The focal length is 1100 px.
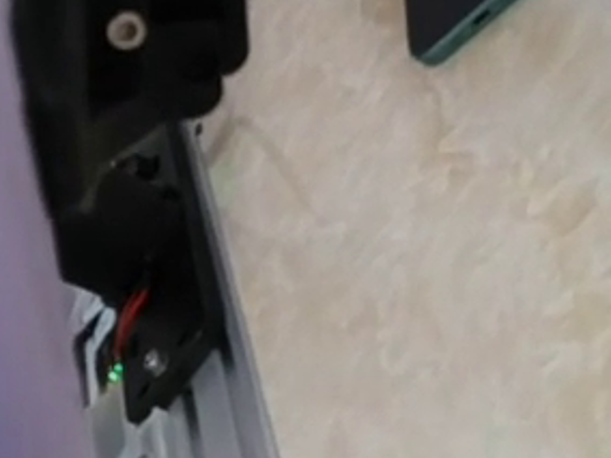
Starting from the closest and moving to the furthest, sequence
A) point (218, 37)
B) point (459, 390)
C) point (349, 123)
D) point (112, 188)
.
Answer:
point (218, 37), point (459, 390), point (349, 123), point (112, 188)

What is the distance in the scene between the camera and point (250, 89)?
1.814ft

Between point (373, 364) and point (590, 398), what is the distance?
0.102 m

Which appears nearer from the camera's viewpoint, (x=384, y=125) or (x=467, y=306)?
(x=467, y=306)

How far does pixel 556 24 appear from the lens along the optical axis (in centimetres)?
35.7

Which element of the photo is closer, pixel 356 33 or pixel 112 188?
pixel 356 33

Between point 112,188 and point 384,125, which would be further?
point 112,188

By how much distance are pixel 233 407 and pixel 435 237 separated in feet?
0.391

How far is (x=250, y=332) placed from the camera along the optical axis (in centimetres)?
44.9

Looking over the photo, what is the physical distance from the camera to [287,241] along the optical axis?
455 millimetres

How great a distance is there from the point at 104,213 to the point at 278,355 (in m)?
0.136

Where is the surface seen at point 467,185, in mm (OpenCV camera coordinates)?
(54, -14, 363)

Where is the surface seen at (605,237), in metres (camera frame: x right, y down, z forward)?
(0.083, 0.002, 0.299)

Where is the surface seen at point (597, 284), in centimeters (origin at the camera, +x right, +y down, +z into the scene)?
(7.9, 1.5, 29.5)

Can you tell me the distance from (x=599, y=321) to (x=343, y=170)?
0.170 meters

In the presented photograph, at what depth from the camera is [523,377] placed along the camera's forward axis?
303mm

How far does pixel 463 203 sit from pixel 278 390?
0.348 ft

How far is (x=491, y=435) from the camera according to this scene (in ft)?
0.999

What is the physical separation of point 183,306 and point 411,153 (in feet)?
0.463

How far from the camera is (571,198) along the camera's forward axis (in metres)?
0.318

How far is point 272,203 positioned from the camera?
480 millimetres

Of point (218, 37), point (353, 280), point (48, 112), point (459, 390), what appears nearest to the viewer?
point (48, 112)

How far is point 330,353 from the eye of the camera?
1.288ft
